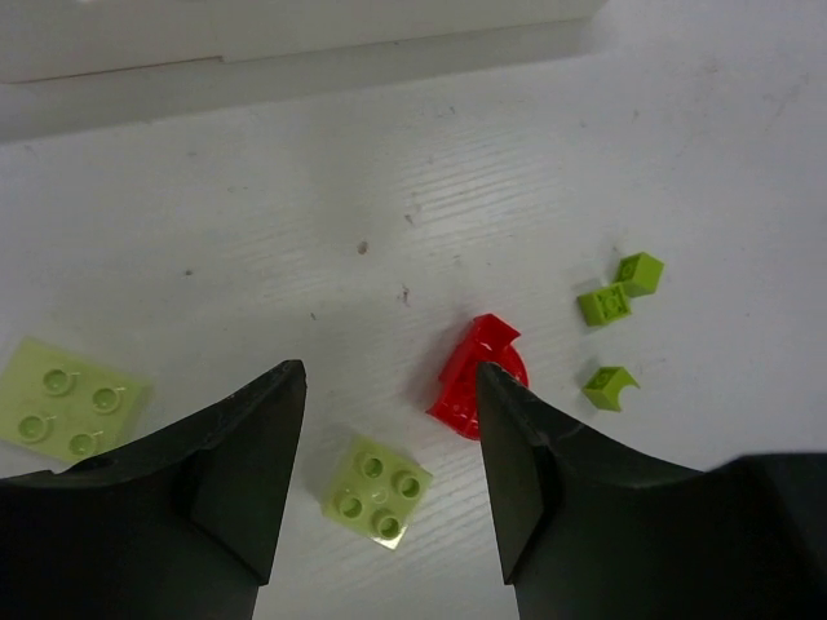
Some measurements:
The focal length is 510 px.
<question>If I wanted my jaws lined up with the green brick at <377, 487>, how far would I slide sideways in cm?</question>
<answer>0.9 to the left</answer>
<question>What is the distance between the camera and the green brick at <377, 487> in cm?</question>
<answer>18.8</answer>
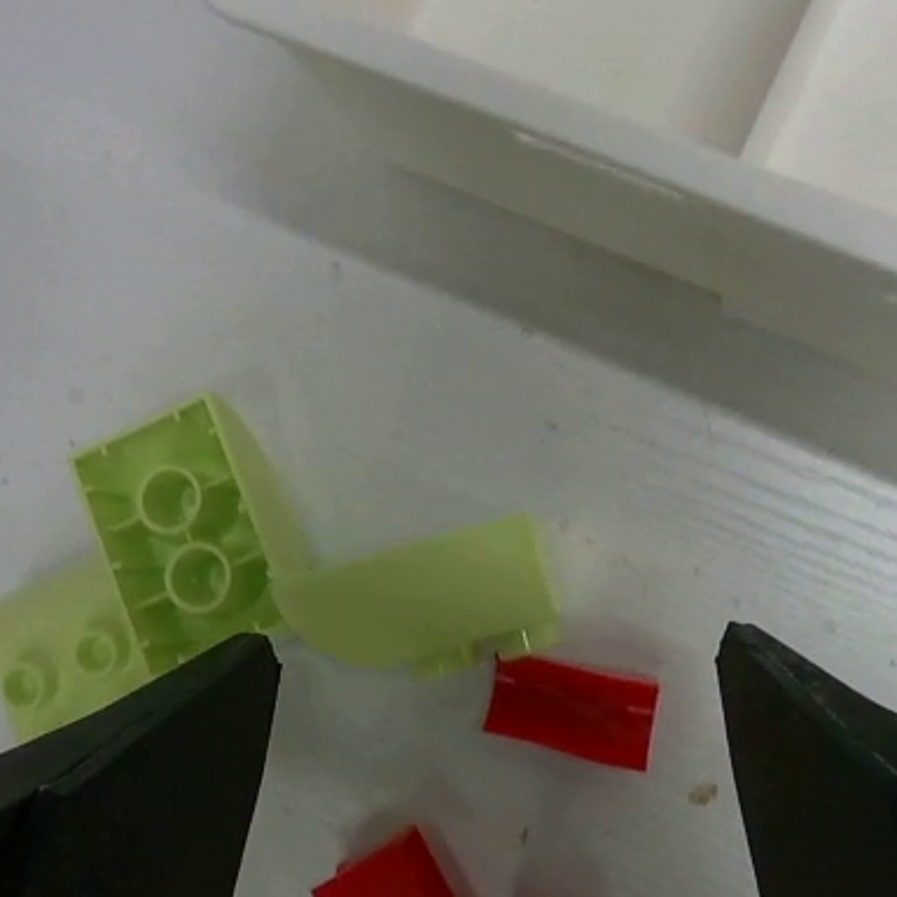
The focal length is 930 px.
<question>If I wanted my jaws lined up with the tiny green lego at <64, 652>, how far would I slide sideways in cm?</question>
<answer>8.3 to the left</answer>
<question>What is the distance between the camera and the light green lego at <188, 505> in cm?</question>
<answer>17.5</answer>
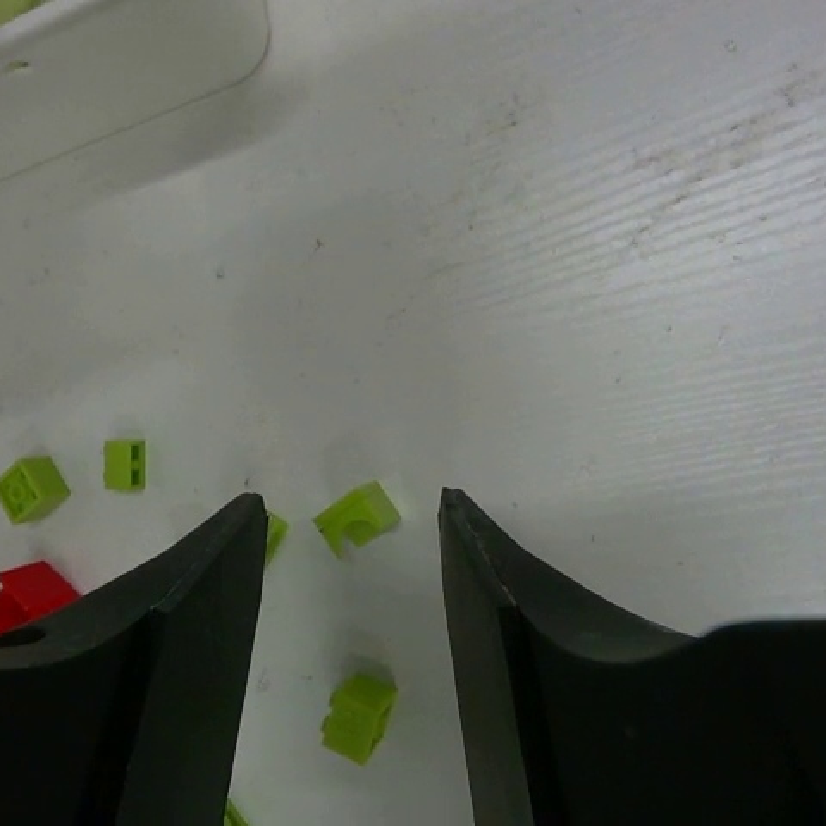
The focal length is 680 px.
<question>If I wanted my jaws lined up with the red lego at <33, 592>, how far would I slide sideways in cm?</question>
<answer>10.3 to the left</answer>
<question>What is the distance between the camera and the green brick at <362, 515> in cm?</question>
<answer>18.1</answer>
